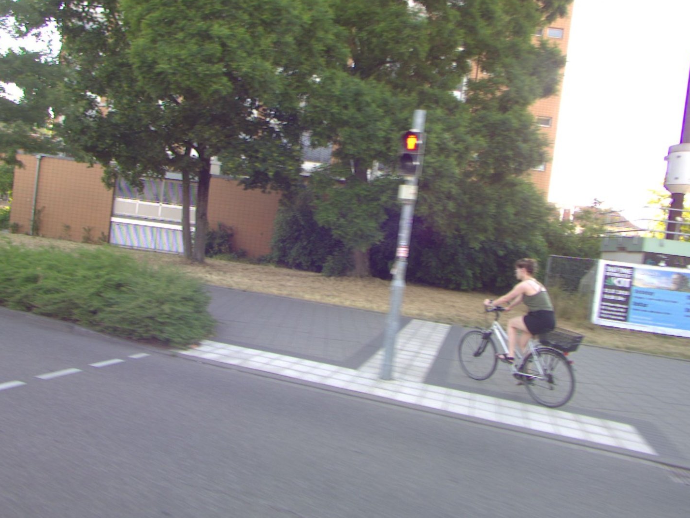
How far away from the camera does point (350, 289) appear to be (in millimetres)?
15982

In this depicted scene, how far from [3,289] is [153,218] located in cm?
2210

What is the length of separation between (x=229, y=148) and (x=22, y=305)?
6.48m

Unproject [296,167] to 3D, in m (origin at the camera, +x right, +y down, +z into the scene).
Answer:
(-1.31, -2.37, 12.82)

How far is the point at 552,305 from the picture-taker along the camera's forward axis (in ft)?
19.8

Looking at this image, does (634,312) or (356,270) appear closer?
(634,312)

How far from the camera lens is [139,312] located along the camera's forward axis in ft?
22.0

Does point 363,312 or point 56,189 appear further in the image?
point 56,189

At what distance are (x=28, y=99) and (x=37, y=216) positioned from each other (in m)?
23.2

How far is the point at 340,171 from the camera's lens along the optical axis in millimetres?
13174

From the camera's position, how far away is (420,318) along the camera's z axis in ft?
39.7

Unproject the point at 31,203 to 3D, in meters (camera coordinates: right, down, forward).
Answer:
(-19.24, -3.28, 28.45)

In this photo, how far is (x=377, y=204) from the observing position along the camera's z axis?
44.2 ft

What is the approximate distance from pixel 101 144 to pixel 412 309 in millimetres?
10982

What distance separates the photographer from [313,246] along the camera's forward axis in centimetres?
2520

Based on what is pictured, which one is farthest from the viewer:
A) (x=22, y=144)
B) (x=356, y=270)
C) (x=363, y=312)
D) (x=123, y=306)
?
(x=356, y=270)

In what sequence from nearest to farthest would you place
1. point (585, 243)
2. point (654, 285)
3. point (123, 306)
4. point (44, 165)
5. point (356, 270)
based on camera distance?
point (123, 306) < point (654, 285) < point (356, 270) < point (585, 243) < point (44, 165)

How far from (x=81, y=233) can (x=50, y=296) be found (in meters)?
24.1

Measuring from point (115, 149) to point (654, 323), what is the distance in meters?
16.9

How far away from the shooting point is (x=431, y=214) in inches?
542

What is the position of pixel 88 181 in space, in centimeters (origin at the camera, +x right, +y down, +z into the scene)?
(-1558, -454, 2837)

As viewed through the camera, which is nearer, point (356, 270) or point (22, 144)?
point (22, 144)

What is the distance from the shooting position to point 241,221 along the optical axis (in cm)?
2815
